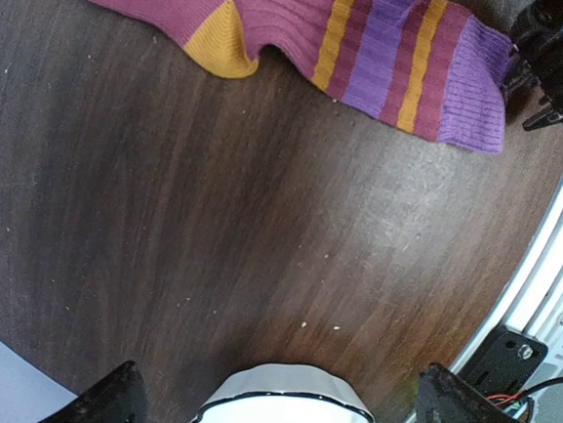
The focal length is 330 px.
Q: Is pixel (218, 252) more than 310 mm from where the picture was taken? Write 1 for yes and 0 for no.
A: 0
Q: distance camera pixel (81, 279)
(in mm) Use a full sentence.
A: Pixel (81, 279) is at a depth of 215 mm.
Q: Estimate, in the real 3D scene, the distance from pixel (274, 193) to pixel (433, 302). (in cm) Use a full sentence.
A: The 3D distance between pixel (274, 193) and pixel (433, 302) comes to 12.9 cm.
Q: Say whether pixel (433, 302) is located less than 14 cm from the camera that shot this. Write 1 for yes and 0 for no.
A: 0
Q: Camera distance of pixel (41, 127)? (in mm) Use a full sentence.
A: Pixel (41, 127) sits 189 mm from the camera.
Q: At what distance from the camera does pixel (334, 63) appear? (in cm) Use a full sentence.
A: From where the picture was taken, pixel (334, 63) is about 16.5 cm away.
